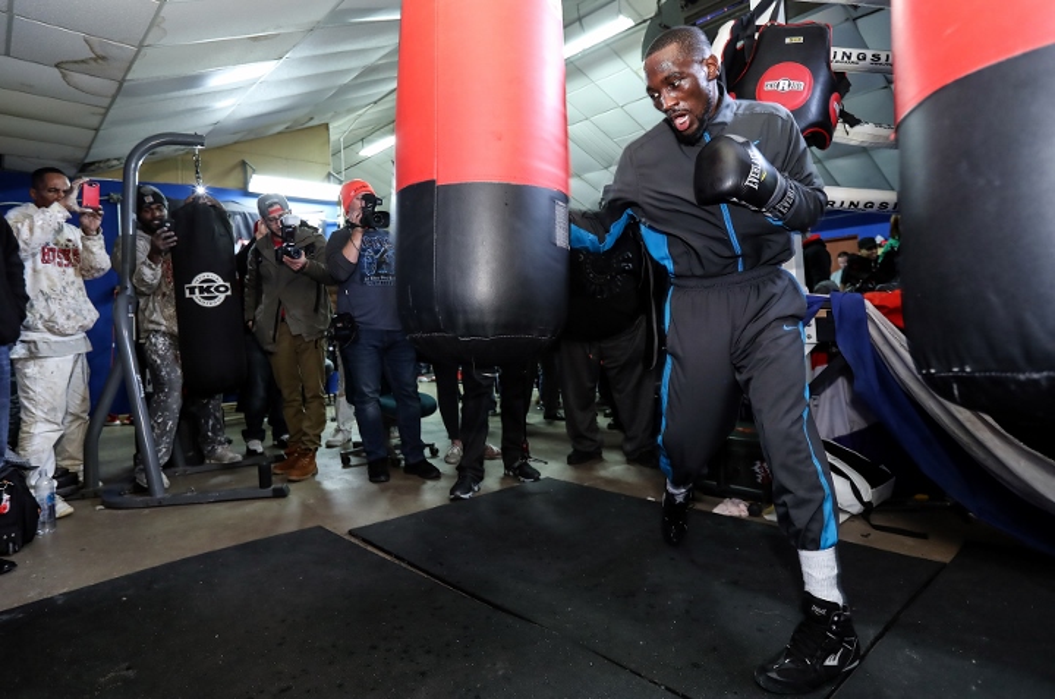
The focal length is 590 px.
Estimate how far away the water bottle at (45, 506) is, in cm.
272.1
